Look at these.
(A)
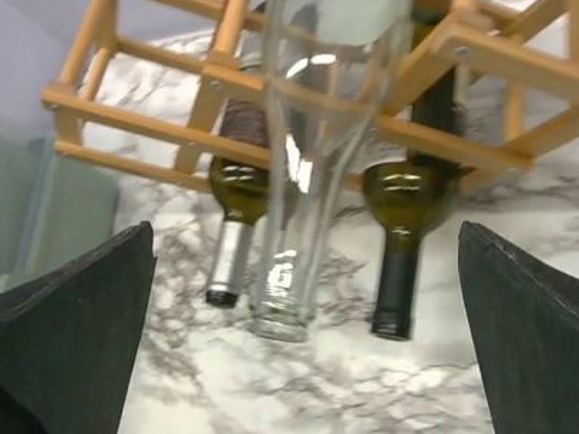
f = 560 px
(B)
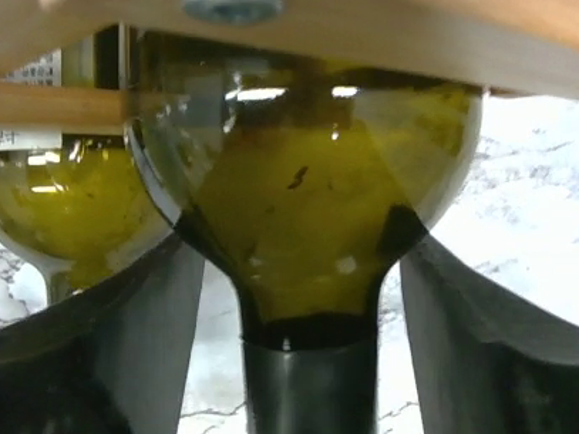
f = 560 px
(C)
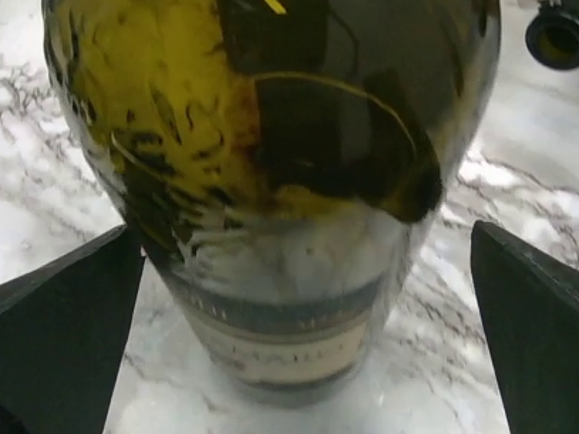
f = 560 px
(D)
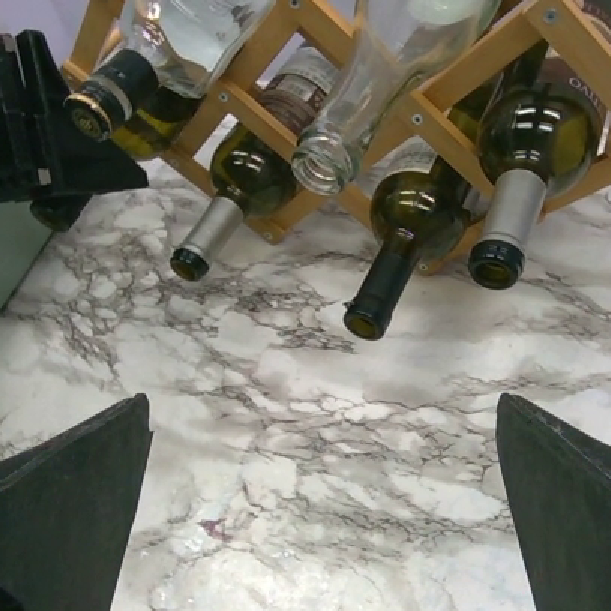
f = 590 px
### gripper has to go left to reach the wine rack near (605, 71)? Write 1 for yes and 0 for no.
0

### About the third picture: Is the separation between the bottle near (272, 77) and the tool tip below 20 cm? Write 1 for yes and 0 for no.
1

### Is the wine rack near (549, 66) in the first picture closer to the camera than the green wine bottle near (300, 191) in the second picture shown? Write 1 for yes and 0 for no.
0

